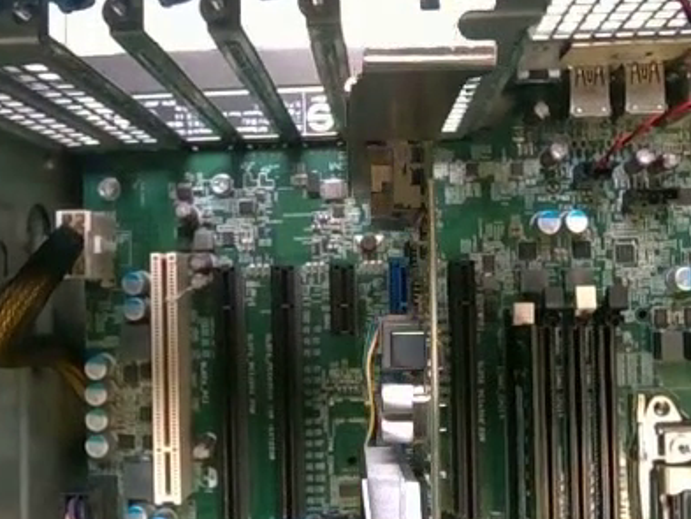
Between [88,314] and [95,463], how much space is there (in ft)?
0.178

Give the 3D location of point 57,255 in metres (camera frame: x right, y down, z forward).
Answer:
(-0.082, -0.001, 0.194)

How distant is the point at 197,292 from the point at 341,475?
3.26 inches

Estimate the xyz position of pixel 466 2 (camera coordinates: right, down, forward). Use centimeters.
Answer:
(2.4, -5.1, 14.0)

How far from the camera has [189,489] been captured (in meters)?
0.239

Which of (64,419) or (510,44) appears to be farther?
(64,419)

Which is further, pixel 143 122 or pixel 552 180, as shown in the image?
pixel 552 180

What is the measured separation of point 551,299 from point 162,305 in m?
0.130

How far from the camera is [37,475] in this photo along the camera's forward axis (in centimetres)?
22.7

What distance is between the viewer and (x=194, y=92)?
188 mm

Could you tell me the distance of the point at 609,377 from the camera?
0.236 m

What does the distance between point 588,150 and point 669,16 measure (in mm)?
58

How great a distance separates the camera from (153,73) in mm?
170

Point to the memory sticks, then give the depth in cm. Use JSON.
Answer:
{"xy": [568, 409], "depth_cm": 23.6}

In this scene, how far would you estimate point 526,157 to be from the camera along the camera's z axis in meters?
0.245

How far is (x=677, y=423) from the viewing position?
0.773ft

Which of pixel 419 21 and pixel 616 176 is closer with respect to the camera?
pixel 419 21

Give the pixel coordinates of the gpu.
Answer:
(401, 356)

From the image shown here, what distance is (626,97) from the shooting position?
0.750 ft
